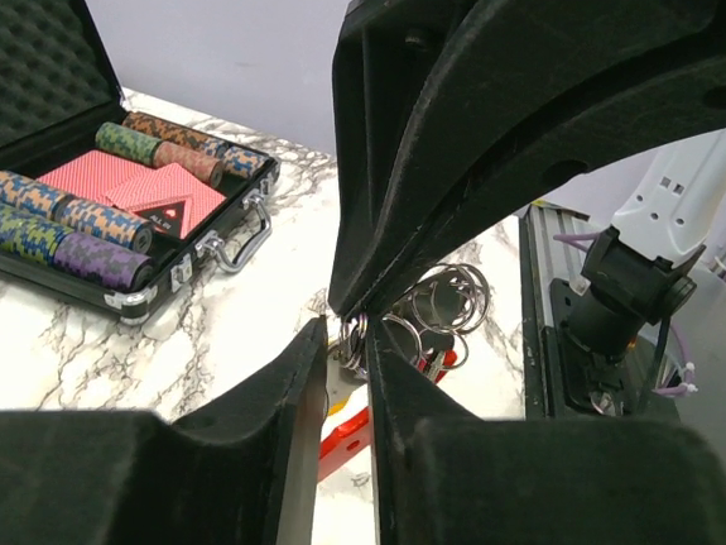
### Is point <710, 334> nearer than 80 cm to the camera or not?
yes

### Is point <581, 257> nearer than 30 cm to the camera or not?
no

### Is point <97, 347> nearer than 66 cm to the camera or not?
yes

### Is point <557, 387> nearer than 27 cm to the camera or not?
no

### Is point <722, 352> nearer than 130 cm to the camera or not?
yes

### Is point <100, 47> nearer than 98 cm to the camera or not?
yes

